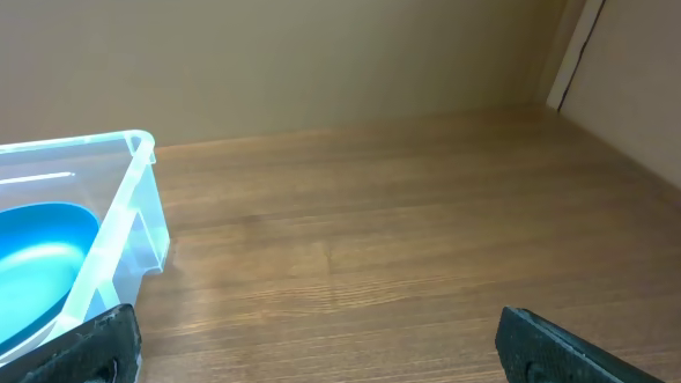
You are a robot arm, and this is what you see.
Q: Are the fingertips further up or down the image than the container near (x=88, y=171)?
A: Down.
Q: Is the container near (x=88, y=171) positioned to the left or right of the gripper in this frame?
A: Left.
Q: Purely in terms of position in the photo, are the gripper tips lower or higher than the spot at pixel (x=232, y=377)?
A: Higher.
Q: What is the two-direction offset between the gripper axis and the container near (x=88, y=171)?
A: 10.6 inches left, 3.4 inches down.
